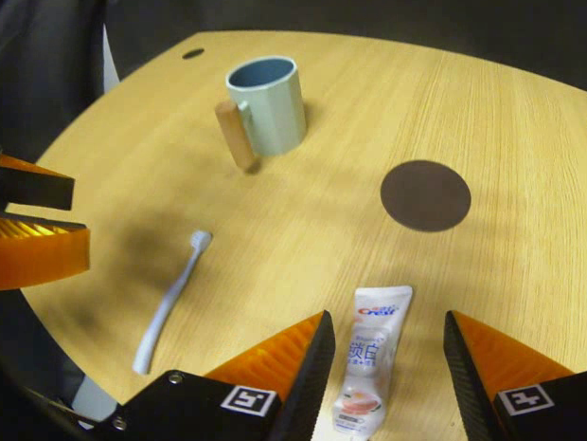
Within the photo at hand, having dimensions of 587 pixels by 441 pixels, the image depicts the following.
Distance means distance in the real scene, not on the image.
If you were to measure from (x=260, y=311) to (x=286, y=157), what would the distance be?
182 mm

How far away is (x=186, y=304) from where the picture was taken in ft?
0.830

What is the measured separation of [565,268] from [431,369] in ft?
0.535

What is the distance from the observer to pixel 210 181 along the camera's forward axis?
326mm

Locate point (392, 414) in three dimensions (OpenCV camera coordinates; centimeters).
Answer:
(5.6, 16.4, 17.2)

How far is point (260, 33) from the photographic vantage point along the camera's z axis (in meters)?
0.568

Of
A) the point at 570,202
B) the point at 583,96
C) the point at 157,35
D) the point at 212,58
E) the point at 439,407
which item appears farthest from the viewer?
the point at 157,35

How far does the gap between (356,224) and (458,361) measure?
179mm

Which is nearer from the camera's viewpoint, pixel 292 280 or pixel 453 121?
pixel 292 280

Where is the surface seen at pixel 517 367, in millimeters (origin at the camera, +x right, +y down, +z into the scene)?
(73, 64, 75)

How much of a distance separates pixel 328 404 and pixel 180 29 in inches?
37.04

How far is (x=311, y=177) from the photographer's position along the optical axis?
11.93 inches

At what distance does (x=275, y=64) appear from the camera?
300 mm

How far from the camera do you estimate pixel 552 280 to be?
0.189 m

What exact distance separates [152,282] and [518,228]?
35.5 cm

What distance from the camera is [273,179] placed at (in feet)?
1.018

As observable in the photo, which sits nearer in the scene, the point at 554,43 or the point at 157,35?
the point at 554,43

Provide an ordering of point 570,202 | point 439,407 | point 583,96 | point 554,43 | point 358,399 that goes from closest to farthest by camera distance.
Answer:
point 358,399 → point 439,407 → point 570,202 → point 554,43 → point 583,96

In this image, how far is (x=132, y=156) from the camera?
38.6 cm

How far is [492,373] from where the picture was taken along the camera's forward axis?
0.076m

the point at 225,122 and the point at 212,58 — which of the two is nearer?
the point at 225,122

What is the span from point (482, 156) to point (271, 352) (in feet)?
1.003

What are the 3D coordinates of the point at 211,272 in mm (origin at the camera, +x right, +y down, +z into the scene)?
(-76, 53, 266)
